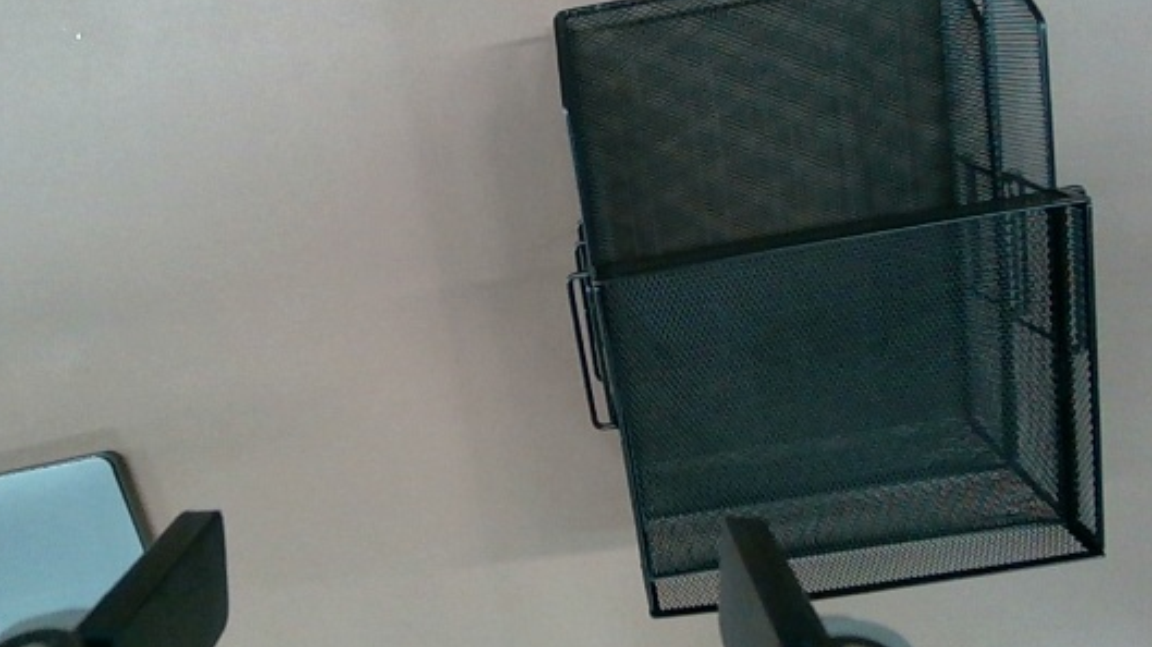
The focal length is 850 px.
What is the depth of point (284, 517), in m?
0.630
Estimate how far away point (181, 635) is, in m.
0.131
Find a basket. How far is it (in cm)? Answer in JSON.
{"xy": [832, 277], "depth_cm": 57.4}
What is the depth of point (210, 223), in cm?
58.2
